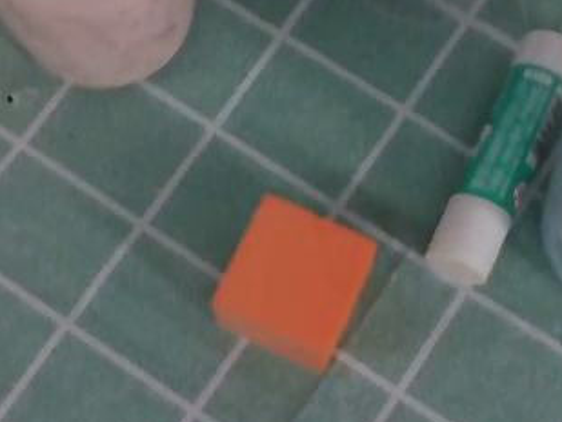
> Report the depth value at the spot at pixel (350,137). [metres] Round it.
That's 0.37 metres.
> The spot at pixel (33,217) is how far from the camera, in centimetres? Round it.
Roughly 36 centimetres.
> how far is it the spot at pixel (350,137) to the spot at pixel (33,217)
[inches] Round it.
Looks like 4 inches.
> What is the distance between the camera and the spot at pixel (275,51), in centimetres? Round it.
The camera is 38 centimetres from the spot at pixel (275,51).
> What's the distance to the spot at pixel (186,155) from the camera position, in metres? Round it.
Roughly 0.37 metres.
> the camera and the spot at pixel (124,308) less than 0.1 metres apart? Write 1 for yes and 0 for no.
0
